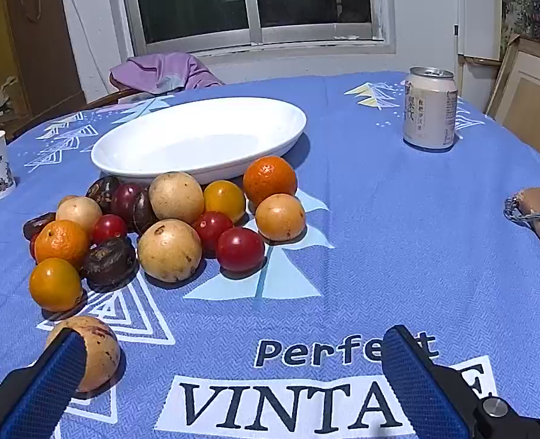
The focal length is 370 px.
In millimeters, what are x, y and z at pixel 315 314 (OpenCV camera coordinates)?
(27, 56, 213)

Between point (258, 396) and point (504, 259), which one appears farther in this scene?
point (504, 259)

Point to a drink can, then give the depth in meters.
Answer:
(428, 106), 0.371 meters

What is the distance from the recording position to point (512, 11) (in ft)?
3.781

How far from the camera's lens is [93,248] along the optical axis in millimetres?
256

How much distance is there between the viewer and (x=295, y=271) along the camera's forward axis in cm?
24.7

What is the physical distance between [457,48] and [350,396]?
1.619 m

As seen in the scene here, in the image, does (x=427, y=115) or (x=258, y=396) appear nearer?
(x=258, y=396)

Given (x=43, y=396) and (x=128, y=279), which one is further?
(x=128, y=279)

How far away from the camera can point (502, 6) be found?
1154 mm

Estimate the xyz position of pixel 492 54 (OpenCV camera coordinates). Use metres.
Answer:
(0.989, -0.716, 1.283)

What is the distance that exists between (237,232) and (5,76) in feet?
5.304

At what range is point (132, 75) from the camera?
1.193 m

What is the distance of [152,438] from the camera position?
0.145m

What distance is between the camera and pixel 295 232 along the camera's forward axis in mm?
271

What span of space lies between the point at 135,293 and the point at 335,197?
18.9 centimetres

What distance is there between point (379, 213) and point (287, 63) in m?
1.297

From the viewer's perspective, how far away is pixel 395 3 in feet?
4.119

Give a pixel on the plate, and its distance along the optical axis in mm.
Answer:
[200,139], 466 mm
